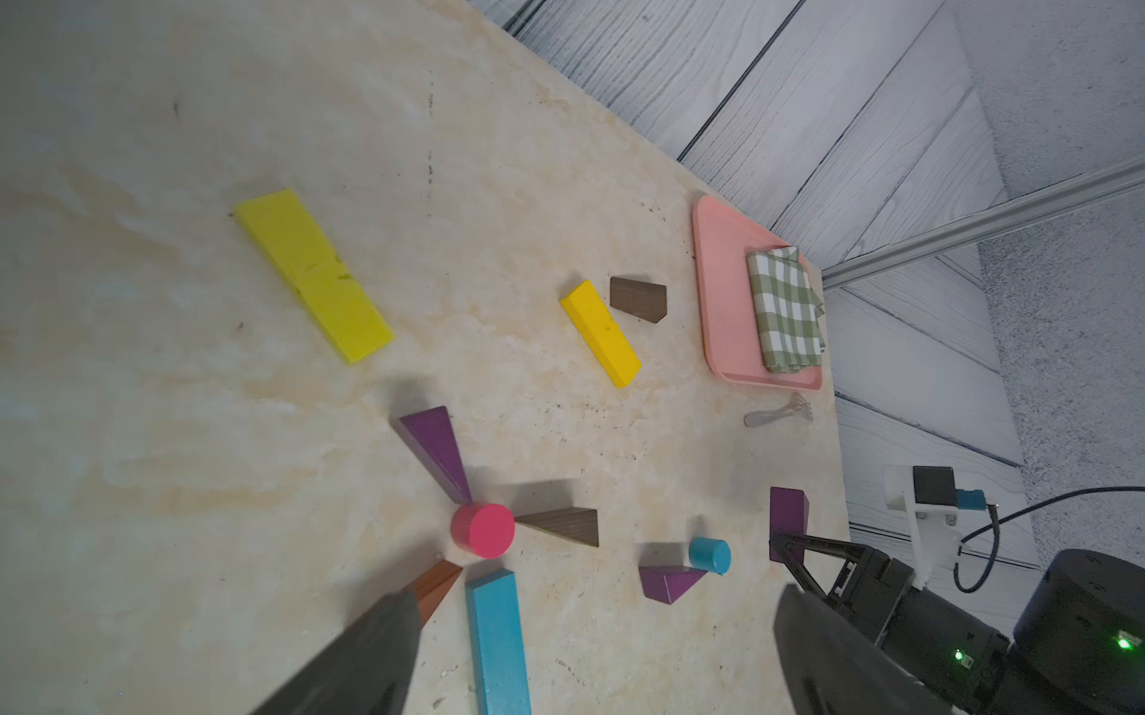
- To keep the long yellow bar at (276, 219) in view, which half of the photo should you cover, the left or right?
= right
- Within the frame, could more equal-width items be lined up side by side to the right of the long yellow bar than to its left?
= yes
